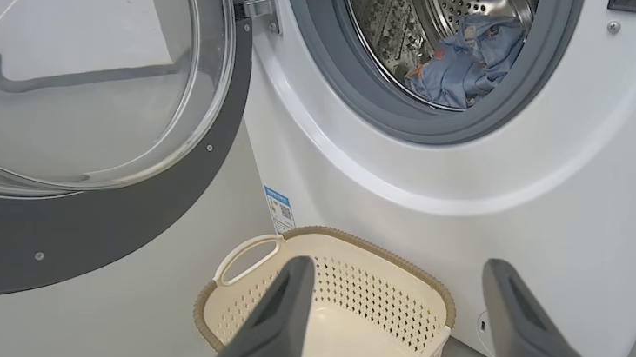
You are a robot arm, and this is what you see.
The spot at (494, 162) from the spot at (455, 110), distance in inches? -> Just about 3.4in.
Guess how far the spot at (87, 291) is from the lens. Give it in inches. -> The spot at (87, 291) sits about 31.0in away.
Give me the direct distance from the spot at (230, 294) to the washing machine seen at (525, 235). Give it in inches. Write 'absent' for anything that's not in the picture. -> About 14.7in, straight-line.
